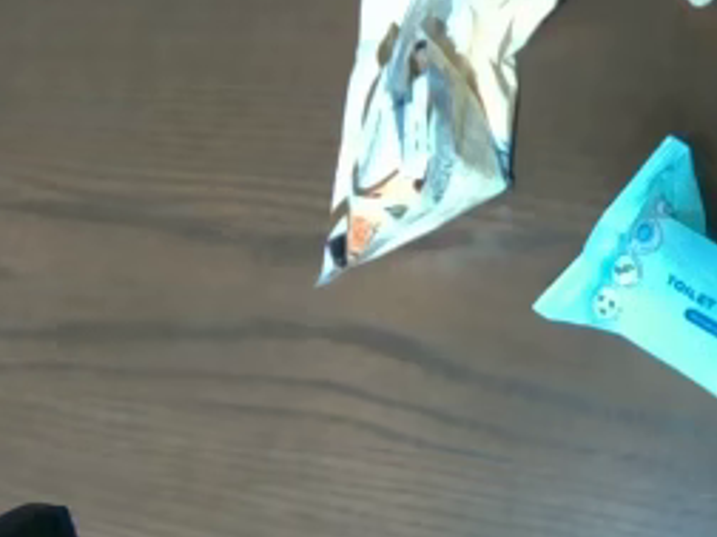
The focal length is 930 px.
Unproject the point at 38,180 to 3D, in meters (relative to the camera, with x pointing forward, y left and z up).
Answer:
(0.523, 0.166, 0.047)

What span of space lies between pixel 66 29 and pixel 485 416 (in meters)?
0.32

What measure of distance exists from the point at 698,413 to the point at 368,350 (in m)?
0.14

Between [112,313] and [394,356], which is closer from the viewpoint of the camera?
[394,356]

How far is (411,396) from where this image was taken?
0.40 meters

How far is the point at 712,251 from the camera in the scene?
31.2cm

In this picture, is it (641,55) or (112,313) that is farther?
(112,313)

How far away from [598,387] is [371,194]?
122mm

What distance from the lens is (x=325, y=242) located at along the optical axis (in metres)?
0.43

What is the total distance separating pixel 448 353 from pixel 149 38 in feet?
0.80

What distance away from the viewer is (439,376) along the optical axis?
39.7cm

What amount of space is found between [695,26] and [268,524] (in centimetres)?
28.4

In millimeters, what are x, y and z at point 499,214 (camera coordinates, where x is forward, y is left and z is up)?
(398, -62, 24)

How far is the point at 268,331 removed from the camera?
440 mm

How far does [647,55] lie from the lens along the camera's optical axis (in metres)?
0.38

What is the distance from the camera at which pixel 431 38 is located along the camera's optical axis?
14.96 inches

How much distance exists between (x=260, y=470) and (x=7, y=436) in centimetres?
14.7

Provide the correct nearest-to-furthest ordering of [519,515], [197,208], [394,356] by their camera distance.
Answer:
[519,515]
[394,356]
[197,208]

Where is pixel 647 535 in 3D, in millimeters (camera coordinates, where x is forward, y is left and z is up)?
(345, -111, -103)

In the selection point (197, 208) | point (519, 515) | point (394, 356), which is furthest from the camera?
point (197, 208)

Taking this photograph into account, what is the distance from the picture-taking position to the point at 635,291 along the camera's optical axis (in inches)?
12.76

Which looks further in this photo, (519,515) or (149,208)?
(149,208)

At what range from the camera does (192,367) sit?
0.46m
